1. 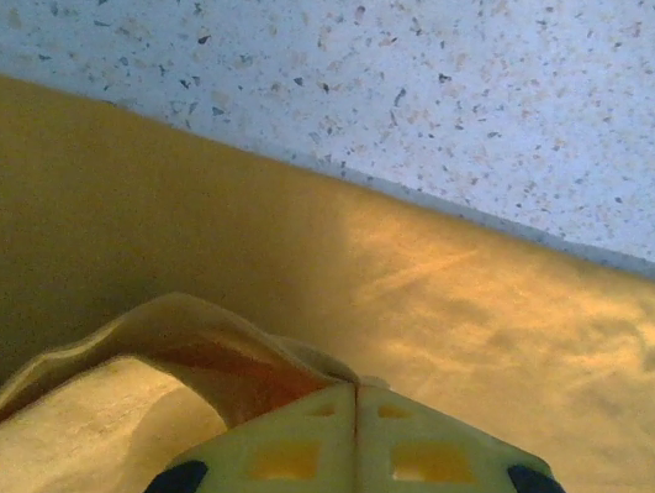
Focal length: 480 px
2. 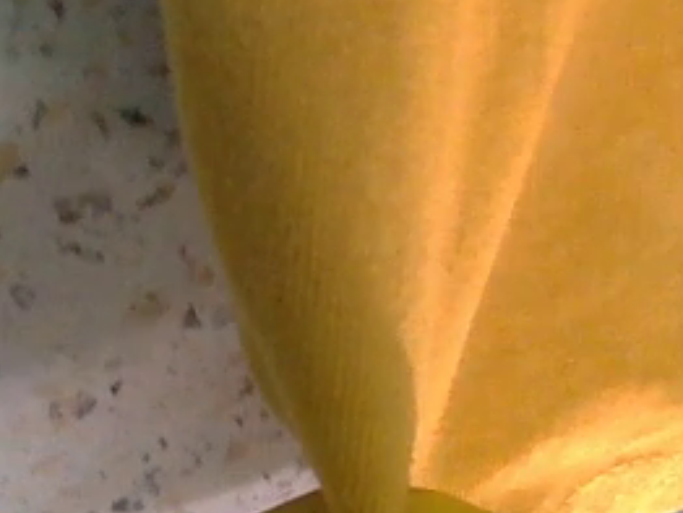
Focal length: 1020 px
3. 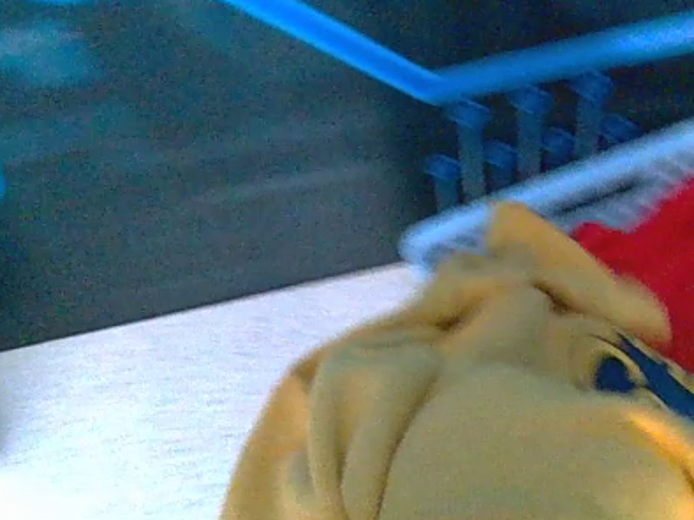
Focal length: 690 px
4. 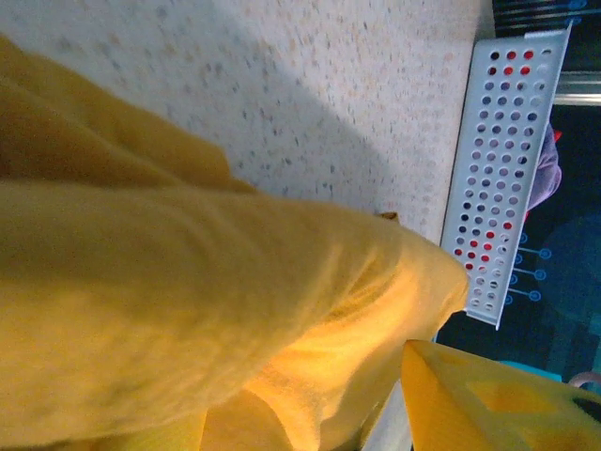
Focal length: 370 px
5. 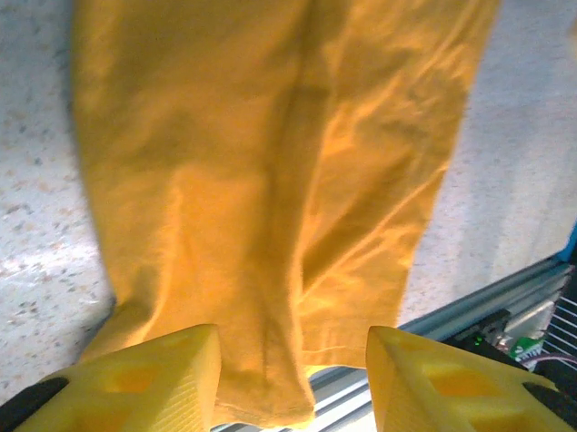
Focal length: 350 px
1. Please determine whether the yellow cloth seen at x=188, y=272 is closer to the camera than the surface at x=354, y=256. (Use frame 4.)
yes
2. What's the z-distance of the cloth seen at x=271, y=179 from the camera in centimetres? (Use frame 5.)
approx. 17.1 centimeters
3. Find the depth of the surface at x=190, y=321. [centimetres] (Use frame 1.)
approx. 11.7 centimeters
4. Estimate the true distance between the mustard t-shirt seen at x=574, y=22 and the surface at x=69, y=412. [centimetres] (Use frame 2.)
approx. 7.3 centimeters
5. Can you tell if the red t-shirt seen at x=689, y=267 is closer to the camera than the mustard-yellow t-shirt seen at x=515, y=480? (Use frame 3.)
no
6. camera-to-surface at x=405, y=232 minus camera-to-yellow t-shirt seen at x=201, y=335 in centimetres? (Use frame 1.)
approx. 3.9 centimeters
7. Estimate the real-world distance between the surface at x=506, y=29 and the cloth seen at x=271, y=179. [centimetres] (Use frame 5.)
approx. 21.4 centimeters
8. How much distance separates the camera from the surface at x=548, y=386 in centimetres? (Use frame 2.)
approx. 13.3 centimeters
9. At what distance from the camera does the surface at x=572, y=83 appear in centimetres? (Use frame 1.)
approx. 18.4 centimeters
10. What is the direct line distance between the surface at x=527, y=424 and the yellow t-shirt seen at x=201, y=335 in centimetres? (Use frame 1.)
approx. 15.2 centimeters
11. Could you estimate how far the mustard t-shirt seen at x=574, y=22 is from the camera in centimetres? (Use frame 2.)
approx. 11.6 centimeters
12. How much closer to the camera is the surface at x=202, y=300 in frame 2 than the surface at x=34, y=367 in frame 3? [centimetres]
40.4 centimeters
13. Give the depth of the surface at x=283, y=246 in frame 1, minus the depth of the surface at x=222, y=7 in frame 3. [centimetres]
-20.3 centimeters
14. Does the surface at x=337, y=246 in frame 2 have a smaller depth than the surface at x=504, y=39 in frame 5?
yes
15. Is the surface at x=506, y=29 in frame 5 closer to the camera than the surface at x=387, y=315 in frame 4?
no
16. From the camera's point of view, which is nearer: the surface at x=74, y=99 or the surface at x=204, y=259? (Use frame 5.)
the surface at x=74, y=99
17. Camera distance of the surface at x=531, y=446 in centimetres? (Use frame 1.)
approx. 20.3 centimeters
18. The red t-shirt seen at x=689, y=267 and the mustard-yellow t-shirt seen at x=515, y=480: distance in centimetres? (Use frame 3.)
approx. 39.3 centimeters
